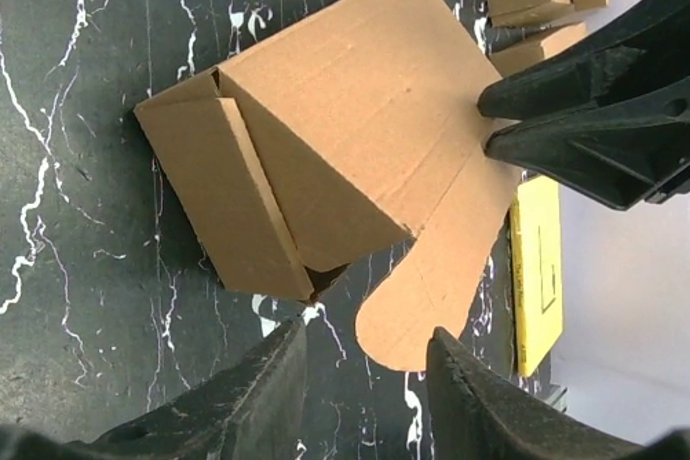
[request] which way to nudge the arm for the box at (327, 148), left or right
[reply] Left
[request] Would the hand remain short of the box at (327, 148) following a 10 centimeters forward move along its axis? Write 1 for yes and 0 for no.
[reply] 0
